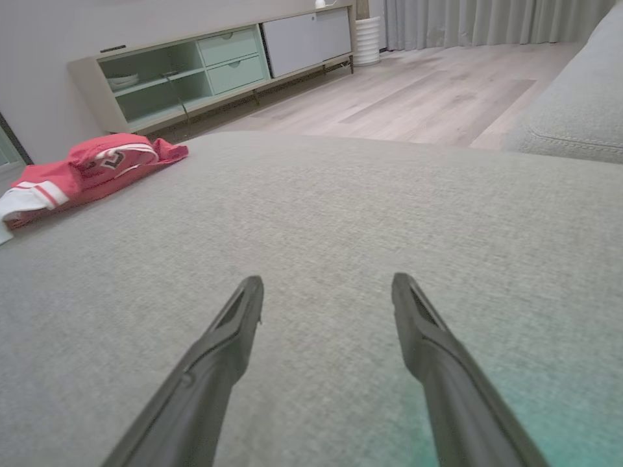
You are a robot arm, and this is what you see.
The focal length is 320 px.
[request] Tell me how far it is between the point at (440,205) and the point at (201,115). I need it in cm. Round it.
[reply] 237
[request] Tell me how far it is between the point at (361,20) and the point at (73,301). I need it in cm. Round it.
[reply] 321
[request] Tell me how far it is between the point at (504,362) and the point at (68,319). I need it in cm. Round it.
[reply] 20
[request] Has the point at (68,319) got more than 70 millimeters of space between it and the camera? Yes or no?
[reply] yes
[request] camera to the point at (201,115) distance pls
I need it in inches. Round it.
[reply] 89
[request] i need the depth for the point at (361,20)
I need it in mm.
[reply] 2772
